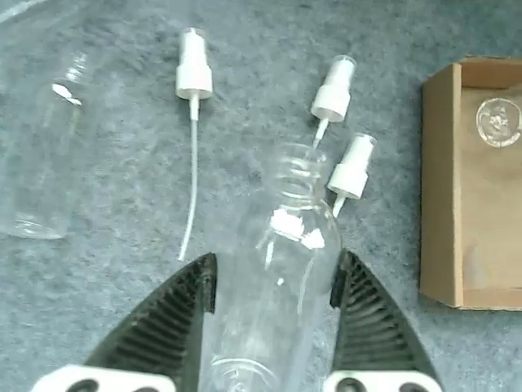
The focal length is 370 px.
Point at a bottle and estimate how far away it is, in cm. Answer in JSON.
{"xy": [38, 163], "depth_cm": 23.5}
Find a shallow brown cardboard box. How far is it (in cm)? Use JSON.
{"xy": [471, 179], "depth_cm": 26.4}
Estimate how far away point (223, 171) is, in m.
0.247
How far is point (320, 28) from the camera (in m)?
0.259
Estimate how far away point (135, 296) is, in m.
0.239
